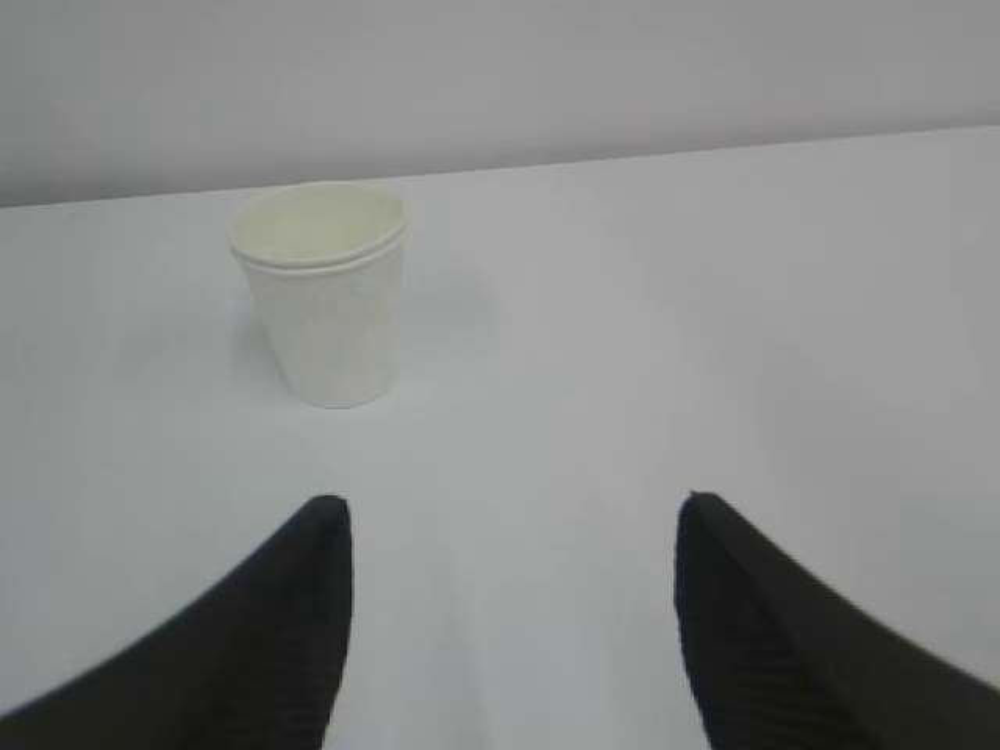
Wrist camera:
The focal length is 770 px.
What would you say the width of the paper cup is, in centimetres?

~6.2 centimetres.

How long would the paper cup be if I held it up to a ruler, in centimetres?

~10.1 centimetres.

